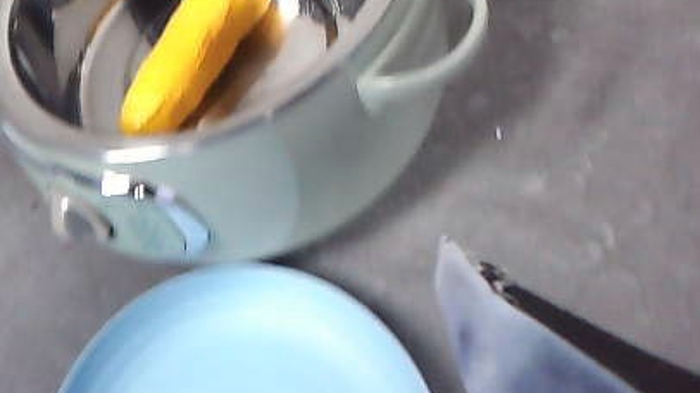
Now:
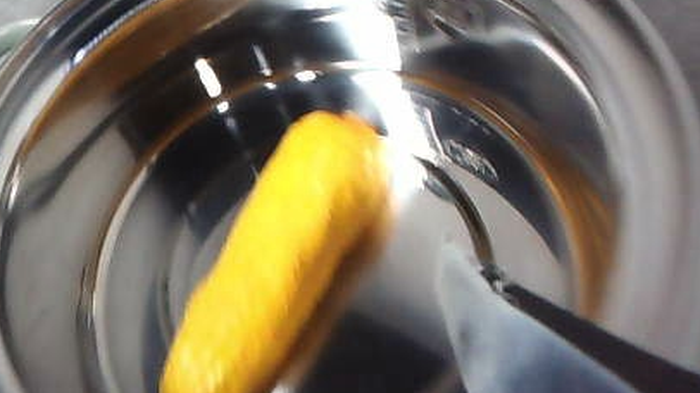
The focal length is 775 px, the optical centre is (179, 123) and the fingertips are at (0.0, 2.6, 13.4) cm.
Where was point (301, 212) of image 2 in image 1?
[209, 8]
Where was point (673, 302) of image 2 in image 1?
[390, 9]
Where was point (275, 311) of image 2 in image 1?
[191, 66]
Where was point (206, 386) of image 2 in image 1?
[146, 110]
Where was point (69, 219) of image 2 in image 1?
[64, 29]
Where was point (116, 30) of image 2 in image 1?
out of view
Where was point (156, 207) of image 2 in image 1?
[125, 30]
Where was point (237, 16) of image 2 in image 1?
out of view
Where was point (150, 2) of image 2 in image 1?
out of view
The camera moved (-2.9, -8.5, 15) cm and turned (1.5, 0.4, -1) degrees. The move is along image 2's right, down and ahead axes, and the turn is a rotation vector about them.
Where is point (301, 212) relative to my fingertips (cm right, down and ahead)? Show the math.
Same point in image 1: (209, 8)
Lens distortion: small
With the camera's turn undone = (209, 8) rotated by (-1.5, -0.4, 1) degrees = (205, 29)
Disparity in y = 29 − 212 = -183 px
Pixels from centre = 29 − 123 = -94 px
Depth = (focal length × move down − pixels from centre × move ahead) / disparity = (775 × (-8.5) − (-94) × 15) / (-183) = (-6587.5 − (-1410)) / (-183) = -5177.5 / (-183) = 28.3 cm
Right of the camera = (x − centre x) × depth / focal length = (301 − 179) × 28.3 / 775 = 4.5 cm
Down from the camera = (y − centre y) × depth / focal length = (212 − 123) × 28.3 / 775 = 3.2 cm
From the fingertips = (right, down, depth) − fingertips = (4.5, 3.2, 28.3) − (0.0, 2.6, 13.4) = (4.5, 0.6, 14.9) cm
Between the fingers? no
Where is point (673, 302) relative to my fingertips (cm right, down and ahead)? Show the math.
Same point in image 1: (390, 9)
Lens distortion: small
With the camera's turn undone = (390, 9) rotated by (-1.5, -0.4, 1) degrees = (385, 33)
Disparity in x = 385 − 673 = -288 px
Pixels from centre = 385 − 179 = 206 px
Depth = (focal length × move right − pixels from centre × move ahead) / disparity = (775 × (-2.9) − 206 × 15) / (-288) = (-2247.5 − 3090) / (-288) = -5337.5 / (-288) = 18.5 cm
Right of the camera = (x − centre x) × depth / focal length = (673 − 179) × 18.5 / 775 = 11.8 cm
Down from the camera = (y − centre y) × depth / focal length = (302 − 123) × 18.5 / 775 = 4.3 cm
From the fingertips = (right, down, depth) − fingertips = (11.8, 4.3, 18.5) − (0.0, 2.6, 13.4) = (11.8, 1.7, 5.1) cm
Between the fingers? no
